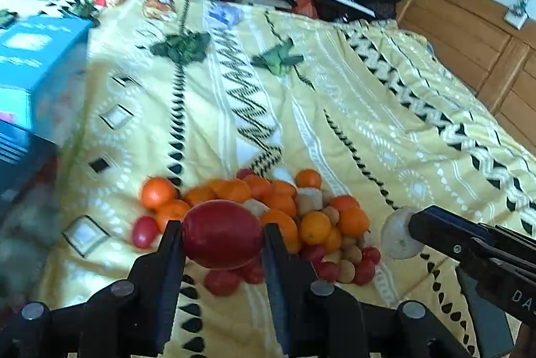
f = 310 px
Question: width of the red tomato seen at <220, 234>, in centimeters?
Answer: Probably around 3.1 cm.

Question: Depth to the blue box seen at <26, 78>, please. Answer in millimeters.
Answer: The blue box seen at <26, 78> sits about 171 mm away.

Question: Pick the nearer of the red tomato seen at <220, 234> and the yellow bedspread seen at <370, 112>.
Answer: That would be the red tomato.

